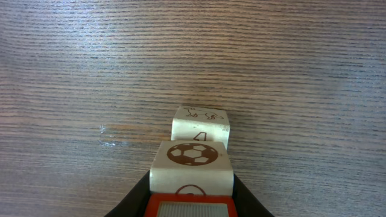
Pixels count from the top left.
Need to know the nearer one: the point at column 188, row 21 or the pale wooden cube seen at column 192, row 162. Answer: the pale wooden cube seen at column 192, row 162
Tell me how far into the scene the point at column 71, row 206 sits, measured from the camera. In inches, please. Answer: 7 in
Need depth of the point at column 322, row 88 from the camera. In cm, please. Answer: 12 cm
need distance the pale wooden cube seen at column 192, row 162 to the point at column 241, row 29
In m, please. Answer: 0.08 m
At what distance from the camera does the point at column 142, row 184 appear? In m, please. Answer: 0.07 m
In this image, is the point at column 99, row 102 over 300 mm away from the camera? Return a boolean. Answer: false
